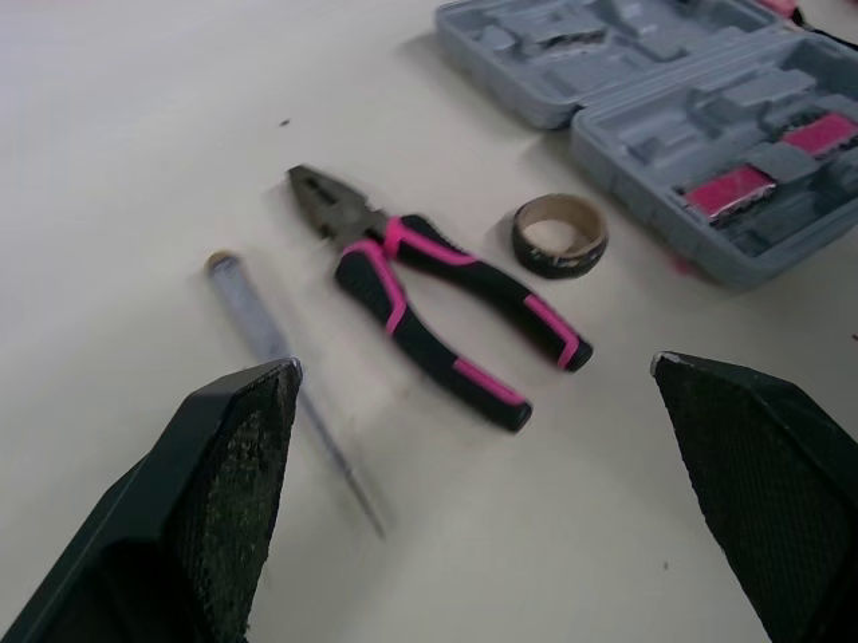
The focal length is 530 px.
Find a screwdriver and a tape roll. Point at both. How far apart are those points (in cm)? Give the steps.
Screwdriver: at (224, 268), depth ≈ 21.1 cm
Tape roll: at (573, 261), depth ≈ 21.5 cm
Gap in the image plane ≈ 14.2 cm
Depth gap = 21.5 − 21.1 = 0.4 cm
Straight-line distance = √(gap in the image plane² + depth gap²) = √(14.2² + 0.4²) = 14.2 cm
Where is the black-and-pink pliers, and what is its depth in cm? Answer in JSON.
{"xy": [370, 237], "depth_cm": 21.8}
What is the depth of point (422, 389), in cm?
19.1
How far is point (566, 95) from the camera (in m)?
0.29
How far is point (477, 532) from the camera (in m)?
0.16
